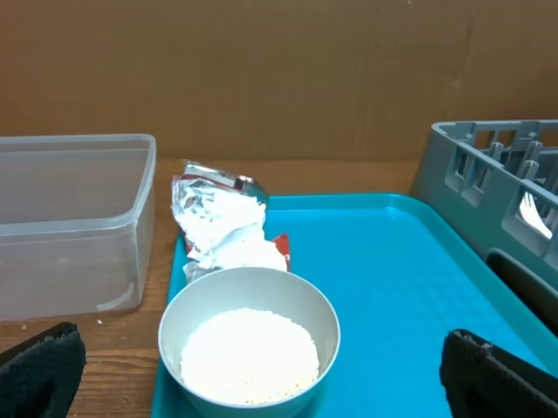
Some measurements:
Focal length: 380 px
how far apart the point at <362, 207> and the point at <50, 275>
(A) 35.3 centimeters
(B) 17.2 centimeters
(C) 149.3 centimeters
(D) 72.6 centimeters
A
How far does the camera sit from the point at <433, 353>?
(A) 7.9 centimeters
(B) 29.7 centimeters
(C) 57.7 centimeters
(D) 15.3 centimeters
B
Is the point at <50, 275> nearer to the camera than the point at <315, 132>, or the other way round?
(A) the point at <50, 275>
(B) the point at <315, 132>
A
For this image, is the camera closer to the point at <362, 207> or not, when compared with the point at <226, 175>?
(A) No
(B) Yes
A
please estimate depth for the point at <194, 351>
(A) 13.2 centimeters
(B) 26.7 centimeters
B
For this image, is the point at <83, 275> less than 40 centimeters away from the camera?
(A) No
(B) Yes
B
